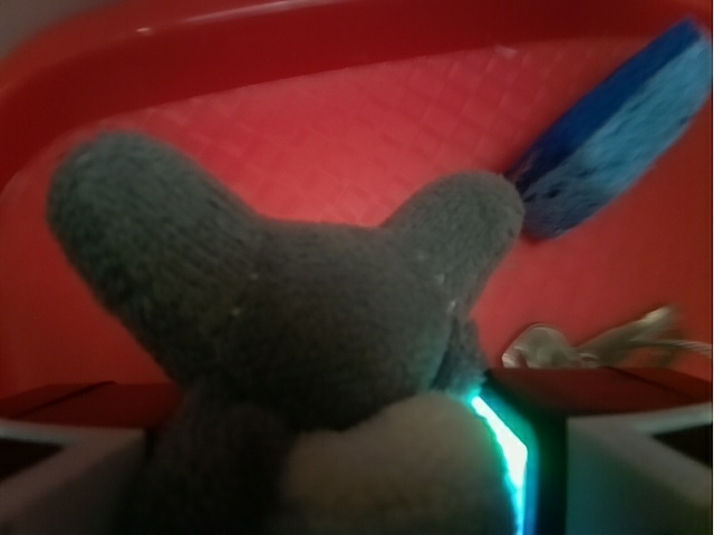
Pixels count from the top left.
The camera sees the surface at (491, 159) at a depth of 119 millimeters.
